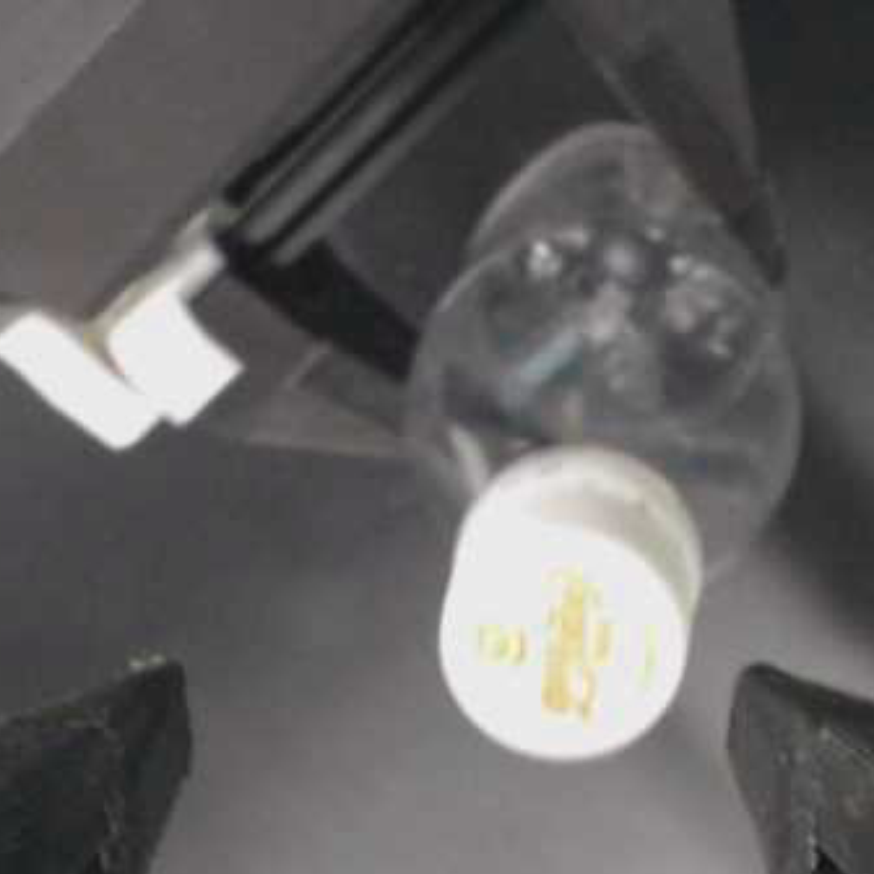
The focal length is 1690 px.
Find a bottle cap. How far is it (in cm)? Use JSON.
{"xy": [576, 560], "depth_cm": 20.4}
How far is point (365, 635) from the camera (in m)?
0.44
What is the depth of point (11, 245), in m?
0.19
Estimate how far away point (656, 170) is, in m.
0.33
